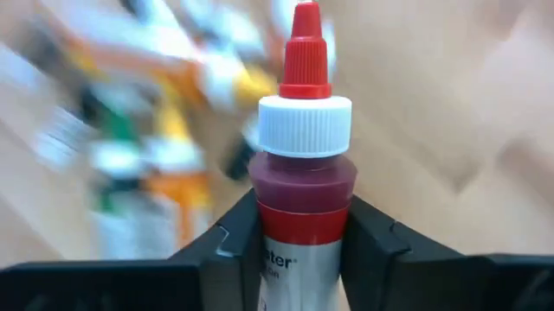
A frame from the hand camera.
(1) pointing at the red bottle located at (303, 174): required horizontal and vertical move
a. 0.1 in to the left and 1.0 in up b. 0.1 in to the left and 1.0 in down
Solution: a.
